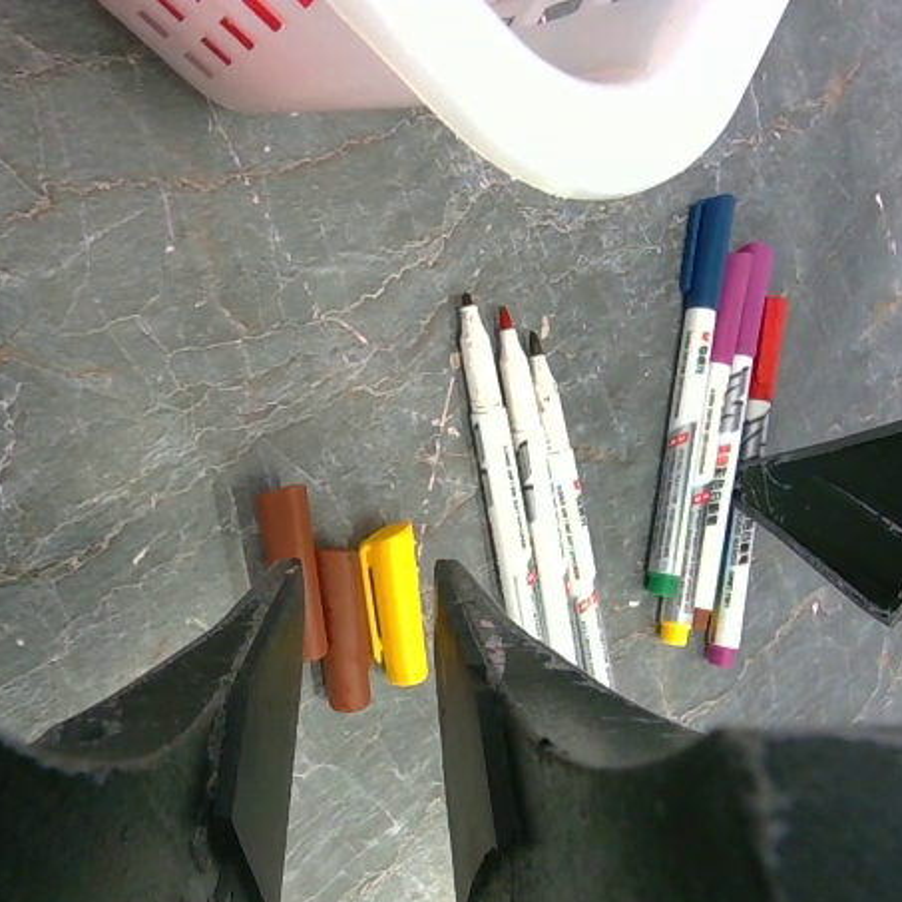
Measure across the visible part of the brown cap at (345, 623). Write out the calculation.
Actual size ≈ 4.1 cm
Edges: (341, 551), (350, 712)
Size in the image = √((350 − 341)² + (712 − 551)²) = 161 px
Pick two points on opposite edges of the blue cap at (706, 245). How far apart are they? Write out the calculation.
Actual size ≈ 3.7 cm
Edges: (698, 305), (714, 199)
Size in the image = √((714 − 698)² + (305 − 199)²) = 107 px
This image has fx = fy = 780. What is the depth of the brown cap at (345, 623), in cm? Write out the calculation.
Depth = focal length × actual size / size in the image = 780 × 4.1 / 161 = 19.9 cm
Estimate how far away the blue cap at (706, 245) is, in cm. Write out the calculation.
Depth = focal length × actual size / size in the image = 780 × 3.7 / 107 = 27.0 cm
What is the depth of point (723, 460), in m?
0.273
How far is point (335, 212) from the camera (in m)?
0.193
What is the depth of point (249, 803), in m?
0.080
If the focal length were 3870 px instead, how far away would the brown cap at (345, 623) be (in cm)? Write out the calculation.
Depth = focal length × actual size / size in the image = 3870 × 4.1 / 161 = 98.6 cm
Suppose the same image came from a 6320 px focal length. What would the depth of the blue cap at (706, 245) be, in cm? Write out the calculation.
Depth = focal length × actual size / size in the image = 6320 × 3.7 / 107 = 218.5 cm
